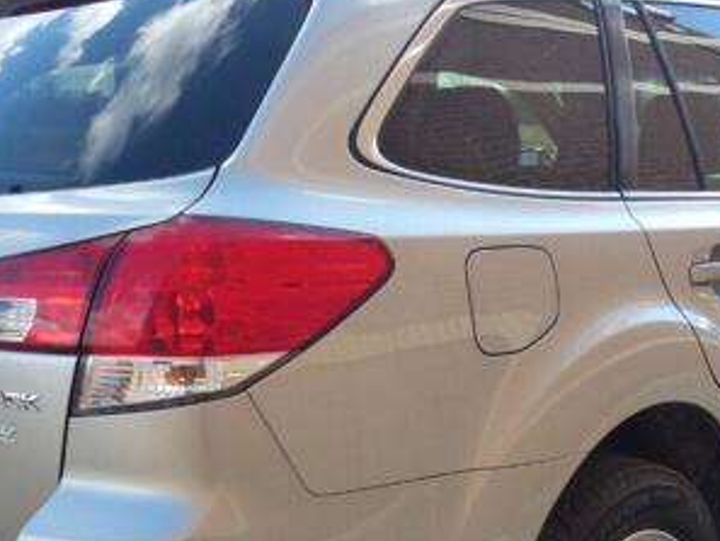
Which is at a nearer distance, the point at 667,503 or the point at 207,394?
the point at 207,394

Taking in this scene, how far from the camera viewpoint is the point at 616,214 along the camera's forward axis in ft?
8.03

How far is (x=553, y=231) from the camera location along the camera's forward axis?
2.25 meters

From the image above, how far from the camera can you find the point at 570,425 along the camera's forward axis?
2.19 m

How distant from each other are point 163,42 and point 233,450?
0.80 metres

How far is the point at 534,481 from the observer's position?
83.4 inches

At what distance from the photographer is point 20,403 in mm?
1851

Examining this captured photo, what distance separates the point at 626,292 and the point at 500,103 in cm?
44

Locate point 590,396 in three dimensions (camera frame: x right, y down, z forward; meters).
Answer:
(0.42, 0.23, 2.23)

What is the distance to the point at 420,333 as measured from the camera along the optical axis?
1.96 meters

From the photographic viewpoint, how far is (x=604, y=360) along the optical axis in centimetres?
227

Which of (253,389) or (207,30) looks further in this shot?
(207,30)

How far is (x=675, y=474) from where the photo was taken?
98.3 inches

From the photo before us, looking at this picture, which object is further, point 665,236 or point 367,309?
point 665,236

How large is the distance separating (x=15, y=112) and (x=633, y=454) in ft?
4.64

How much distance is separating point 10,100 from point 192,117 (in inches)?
20.0

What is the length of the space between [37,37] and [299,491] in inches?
45.4

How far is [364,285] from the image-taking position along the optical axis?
6.30 ft

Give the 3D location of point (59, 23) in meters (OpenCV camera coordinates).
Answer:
(-0.58, -0.48, 2.46)

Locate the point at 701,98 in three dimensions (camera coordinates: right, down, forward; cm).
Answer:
(81, -40, 291)

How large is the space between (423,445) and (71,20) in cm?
111
